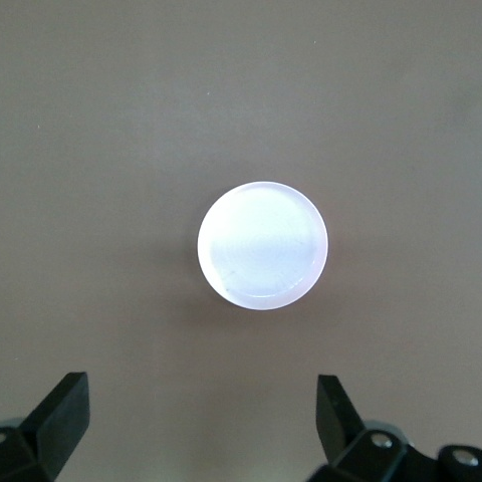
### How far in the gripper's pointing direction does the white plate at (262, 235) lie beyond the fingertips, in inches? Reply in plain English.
To be level with the white plate at (262, 235), the gripper must still advance 15.9 in.

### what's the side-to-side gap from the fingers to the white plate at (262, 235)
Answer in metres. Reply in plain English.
Seen from the wrist camera, the white plate at (262, 235) is offset from the fingertips by 0.058 m to the right.

